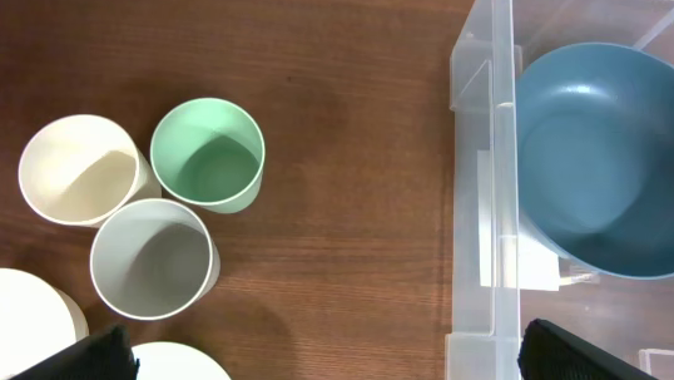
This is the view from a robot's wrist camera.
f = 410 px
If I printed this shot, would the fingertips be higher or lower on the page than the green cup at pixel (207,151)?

lower

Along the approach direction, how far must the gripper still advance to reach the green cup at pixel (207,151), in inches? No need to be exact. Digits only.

10

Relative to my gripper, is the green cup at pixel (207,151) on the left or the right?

left

